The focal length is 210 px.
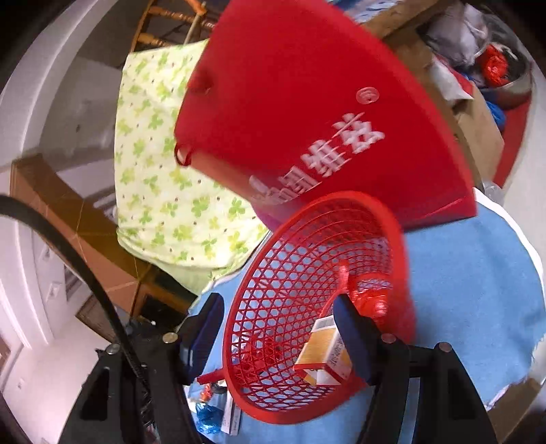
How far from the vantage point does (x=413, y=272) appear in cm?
24.3

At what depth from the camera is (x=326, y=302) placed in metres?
0.316

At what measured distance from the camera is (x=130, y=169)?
1.005 meters

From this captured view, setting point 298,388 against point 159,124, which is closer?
point 298,388

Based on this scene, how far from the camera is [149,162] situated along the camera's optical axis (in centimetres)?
99.2

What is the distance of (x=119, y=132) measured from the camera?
900mm

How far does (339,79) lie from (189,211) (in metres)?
1.137

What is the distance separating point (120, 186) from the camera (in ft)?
3.443

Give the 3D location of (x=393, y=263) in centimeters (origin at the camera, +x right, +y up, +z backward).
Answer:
(8.2, -1.6, -13.1)

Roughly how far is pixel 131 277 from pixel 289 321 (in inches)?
48.05

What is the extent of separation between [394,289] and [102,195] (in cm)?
448.8

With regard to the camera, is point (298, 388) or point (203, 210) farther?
point (203, 210)

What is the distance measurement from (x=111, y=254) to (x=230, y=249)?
0.855 metres

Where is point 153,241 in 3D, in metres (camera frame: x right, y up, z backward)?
(-0.782, -0.009, -1.164)

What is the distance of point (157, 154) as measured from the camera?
0.976 m

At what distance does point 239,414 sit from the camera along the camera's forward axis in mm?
340

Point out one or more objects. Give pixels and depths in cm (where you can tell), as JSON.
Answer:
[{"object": "red paper bag", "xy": [307, 120]}, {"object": "orange-and-white carton", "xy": [324, 355]}, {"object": "green-patterned pillow", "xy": [154, 178], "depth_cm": 103.3}, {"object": "crumpled red plastic bag", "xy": [369, 297]}, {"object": "basket", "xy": [273, 307]}]

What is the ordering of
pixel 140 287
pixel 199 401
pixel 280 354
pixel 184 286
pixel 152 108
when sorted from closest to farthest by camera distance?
1. pixel 280 354
2. pixel 199 401
3. pixel 152 108
4. pixel 140 287
5. pixel 184 286
